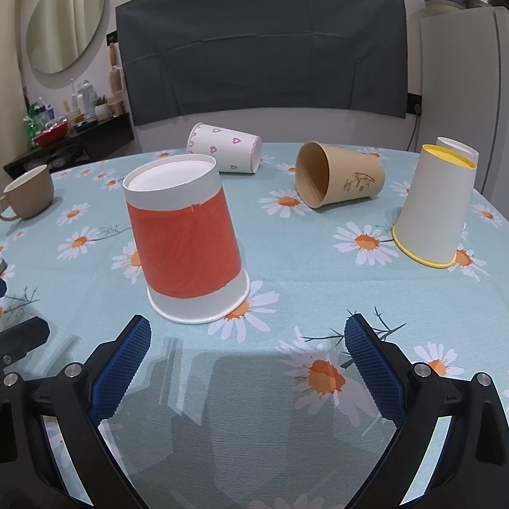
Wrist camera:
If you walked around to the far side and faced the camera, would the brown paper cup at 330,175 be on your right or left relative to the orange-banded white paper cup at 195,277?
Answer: left
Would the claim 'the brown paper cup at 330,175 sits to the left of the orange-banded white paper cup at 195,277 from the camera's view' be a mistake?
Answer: yes
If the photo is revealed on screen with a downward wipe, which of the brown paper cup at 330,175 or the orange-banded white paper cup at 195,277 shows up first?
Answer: the brown paper cup
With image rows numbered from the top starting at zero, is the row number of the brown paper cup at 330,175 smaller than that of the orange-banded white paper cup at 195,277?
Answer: yes
